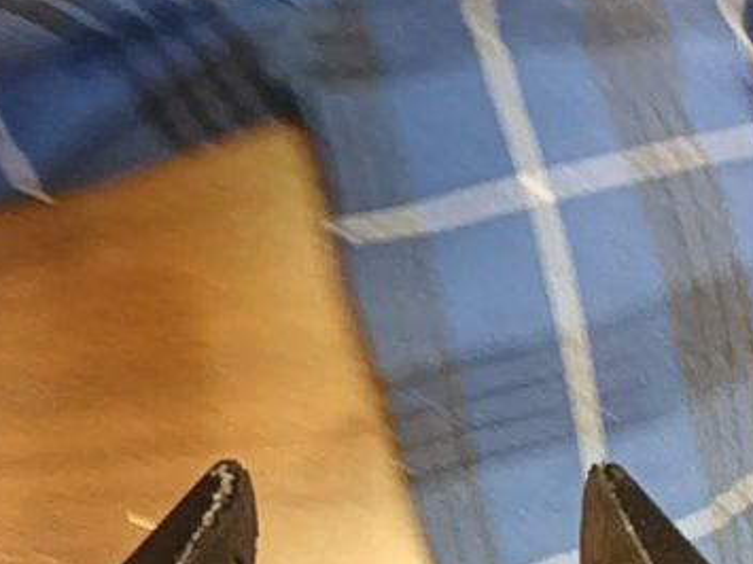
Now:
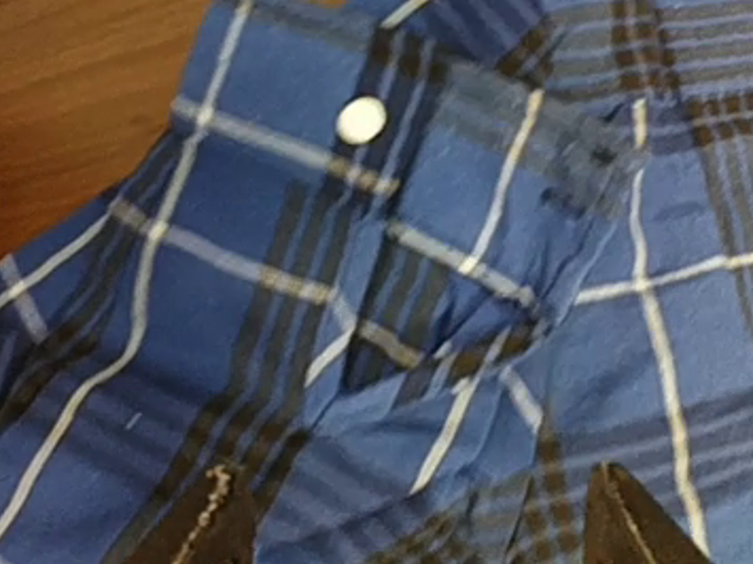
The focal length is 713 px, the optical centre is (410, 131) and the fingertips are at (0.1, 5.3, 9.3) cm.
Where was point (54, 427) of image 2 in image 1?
out of view
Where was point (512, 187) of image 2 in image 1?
out of view
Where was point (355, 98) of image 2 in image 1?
out of view
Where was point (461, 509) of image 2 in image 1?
[263, 32]
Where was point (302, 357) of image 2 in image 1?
out of view
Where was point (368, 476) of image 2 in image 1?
out of view
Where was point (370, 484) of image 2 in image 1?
out of view
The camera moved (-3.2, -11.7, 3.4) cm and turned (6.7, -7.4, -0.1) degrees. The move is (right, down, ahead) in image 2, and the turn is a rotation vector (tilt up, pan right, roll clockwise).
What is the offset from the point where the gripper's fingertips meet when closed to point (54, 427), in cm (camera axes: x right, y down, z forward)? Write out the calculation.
Same point in image 1: out of view, so can't triangulate
Depth ≈ 18.4 cm
Right of the camera ≈ -10.7 cm
Down from the camera ≈ 8.9 cm
Offset = (right, down, depth) − fingertips = (-10.7, 8.9, 18.4) − (0.1, 5.3, 9.3) = (-10.8, 3.6, 9.1) cm
Would closing now pinch that exact spot? no
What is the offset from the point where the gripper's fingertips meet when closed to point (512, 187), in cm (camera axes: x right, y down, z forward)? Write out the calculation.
Same point in image 1: out of view, so can't triangulate
Depth ≈ 21.1 cm
Right of the camera = (x − centre x) × depth ÷ focal length = (512 − 410) × 21.1 ÷ 713 = 3.0 cm
Down from the camera = (y − centre y) × depth ÷ focal length = (187 − 131) × 21.1 ÷ 713 = 1.7 cm
Offset = (right, down, depth) − fingertips = (3.0, 1.7, 21.1) − (0.1, 5.3, 9.3) = (2.9, -3.6, 11.8) cm
Would closing now pinch that exact spot? no
